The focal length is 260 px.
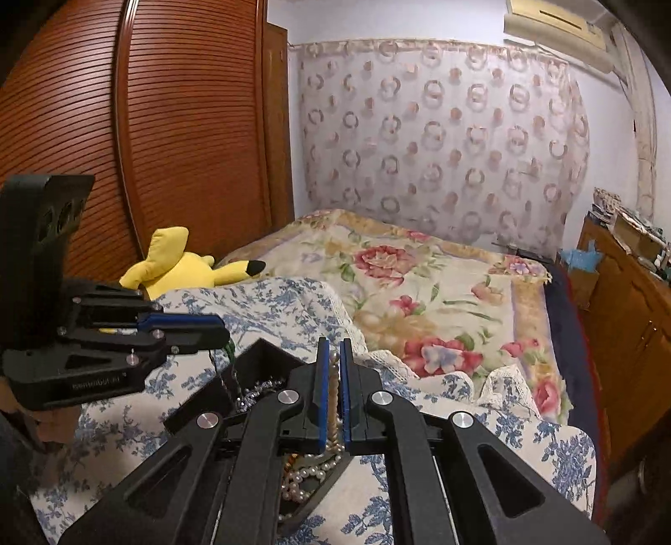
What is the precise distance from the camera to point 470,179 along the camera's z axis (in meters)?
1.57

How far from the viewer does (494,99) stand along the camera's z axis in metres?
1.18

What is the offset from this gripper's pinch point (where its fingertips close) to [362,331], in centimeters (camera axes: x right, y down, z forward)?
(7.8, 9.8, 57.2)

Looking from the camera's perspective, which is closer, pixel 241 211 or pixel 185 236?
pixel 185 236

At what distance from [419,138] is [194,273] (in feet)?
5.65

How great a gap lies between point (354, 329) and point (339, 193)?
1.69 meters

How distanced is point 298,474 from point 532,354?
73.8 cm

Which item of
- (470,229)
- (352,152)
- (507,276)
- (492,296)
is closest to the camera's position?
(492,296)

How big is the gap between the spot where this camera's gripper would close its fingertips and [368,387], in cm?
4.2

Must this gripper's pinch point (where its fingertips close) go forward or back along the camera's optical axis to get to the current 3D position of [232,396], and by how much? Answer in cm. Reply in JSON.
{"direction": "forward", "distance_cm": 9.2}

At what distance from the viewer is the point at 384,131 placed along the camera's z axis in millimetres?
1688

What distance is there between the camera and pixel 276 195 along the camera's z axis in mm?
1447

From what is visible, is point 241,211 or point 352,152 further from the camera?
point 352,152

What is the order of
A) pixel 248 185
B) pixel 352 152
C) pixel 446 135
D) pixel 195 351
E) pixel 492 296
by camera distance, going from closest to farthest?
pixel 195 351 → pixel 492 296 → pixel 248 185 → pixel 446 135 → pixel 352 152

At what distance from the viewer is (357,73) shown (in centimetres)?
150.6

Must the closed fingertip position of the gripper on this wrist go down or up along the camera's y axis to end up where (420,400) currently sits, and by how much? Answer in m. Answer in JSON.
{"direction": "down", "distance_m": 0.082}

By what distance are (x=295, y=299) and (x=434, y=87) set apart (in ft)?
5.75

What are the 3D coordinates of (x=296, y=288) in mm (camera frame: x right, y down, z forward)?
(-112, 19, 764)

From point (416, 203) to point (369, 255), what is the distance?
101.1 cm

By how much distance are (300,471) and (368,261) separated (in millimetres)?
956

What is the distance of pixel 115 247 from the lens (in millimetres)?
657

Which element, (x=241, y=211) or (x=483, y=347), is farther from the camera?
(x=241, y=211)

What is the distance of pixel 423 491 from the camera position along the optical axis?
1.67 inches

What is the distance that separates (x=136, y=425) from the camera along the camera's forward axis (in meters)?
0.19

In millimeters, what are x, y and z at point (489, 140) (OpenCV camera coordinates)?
(1076, -981, 1355)

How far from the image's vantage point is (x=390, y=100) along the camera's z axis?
153.3 centimetres

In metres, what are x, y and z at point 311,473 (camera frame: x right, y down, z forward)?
(-0.018, 0.151, 0.163)
